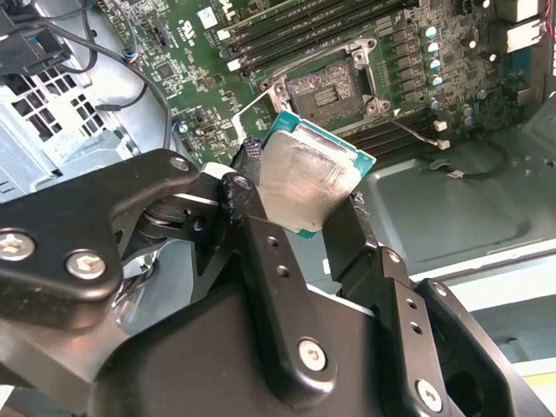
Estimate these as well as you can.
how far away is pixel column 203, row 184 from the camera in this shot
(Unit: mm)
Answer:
111 mm.
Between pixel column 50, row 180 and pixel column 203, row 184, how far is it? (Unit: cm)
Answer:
21.9 cm.
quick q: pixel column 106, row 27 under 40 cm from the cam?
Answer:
Yes.
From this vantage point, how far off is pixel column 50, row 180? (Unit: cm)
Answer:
26.8 cm.
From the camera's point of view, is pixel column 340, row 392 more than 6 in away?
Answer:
No.
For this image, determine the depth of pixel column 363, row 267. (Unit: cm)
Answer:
12.1 cm.
